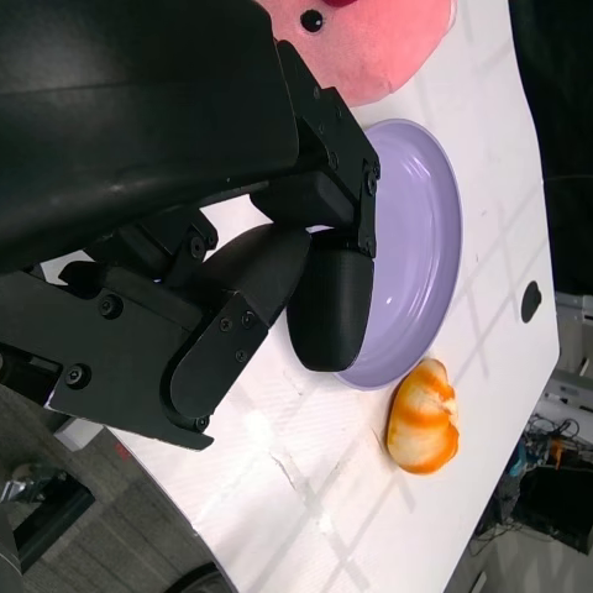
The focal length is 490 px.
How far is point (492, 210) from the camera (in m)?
0.552
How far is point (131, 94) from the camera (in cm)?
6.4
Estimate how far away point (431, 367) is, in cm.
48.4
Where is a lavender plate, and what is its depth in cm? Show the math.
Position in the image: (419, 213)
Edges: (390, 383), (421, 128)
Apparent size = sqrt((421 - 390)^2 + (383 - 128)^2) = 257 px
Actual size: about 21.2 cm
Distance from the camera = focal length * actual size / apparent size = 490 * 21.2 / 257 = 40.4 cm
